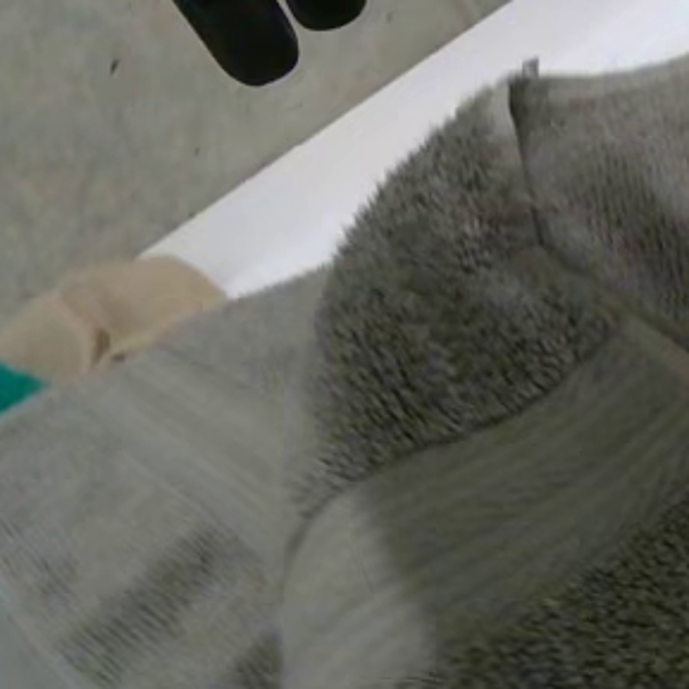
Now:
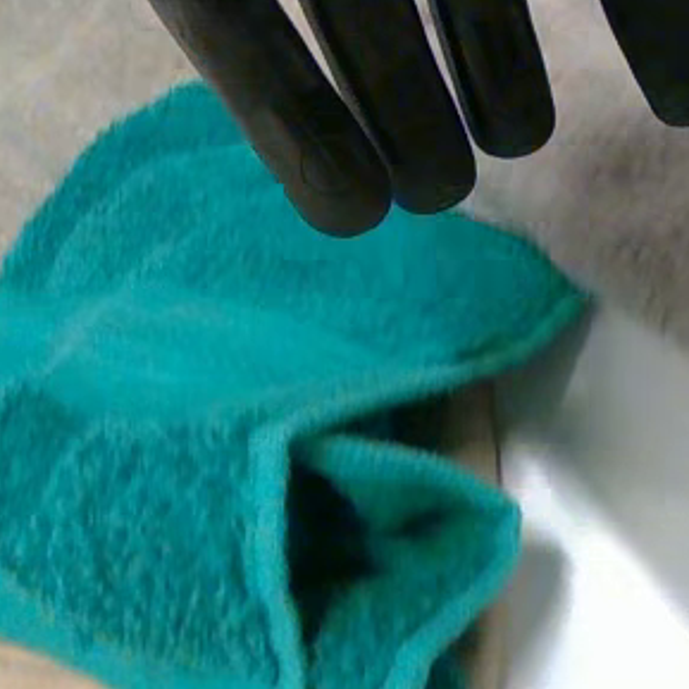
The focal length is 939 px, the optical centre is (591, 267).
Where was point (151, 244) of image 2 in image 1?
out of view
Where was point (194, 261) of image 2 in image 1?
out of view
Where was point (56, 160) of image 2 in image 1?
out of view
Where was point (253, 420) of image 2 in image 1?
out of view
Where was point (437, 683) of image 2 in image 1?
out of view
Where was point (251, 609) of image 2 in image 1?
out of view
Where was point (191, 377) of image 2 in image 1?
out of view
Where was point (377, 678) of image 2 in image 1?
out of view
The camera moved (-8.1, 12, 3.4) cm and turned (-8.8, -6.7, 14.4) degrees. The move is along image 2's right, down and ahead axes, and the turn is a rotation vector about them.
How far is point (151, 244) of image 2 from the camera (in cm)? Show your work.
Match in image 1: out of view, so can't triangulate
Depth by eye ≈ 25.2 cm
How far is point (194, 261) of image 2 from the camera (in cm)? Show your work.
Match in image 1: out of view, so can't triangulate
Depth by eye ≈ 23.6 cm
